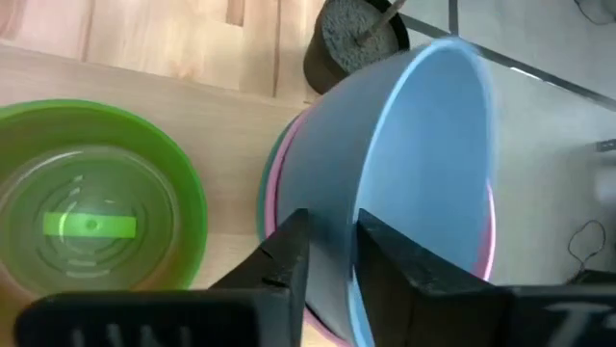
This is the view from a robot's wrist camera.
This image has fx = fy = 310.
Q: How far apart are the surface at (384, 331) and the surface at (344, 158) in real space, point to point (centimeters)? Return JSON.
A: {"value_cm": 5.0}
Q: How much larger is the depth of the surface at (547, 84) than that of the surface at (384, 331) (centimeters)? Return JSON.
A: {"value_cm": 194.3}
Q: For this image, determine the depth of the surface at (115, 85). I need it in centimeters. Return JSON.
A: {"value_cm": 21.1}
Q: Depth to the surface at (397, 76), please. I need it in centimeters. Return JSON.
A: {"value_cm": 10.0}
Q: How big is the depth gap between the surface at (513, 201) and the surface at (344, 158) (centimeters)? Return JSON.
A: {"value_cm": 162.4}
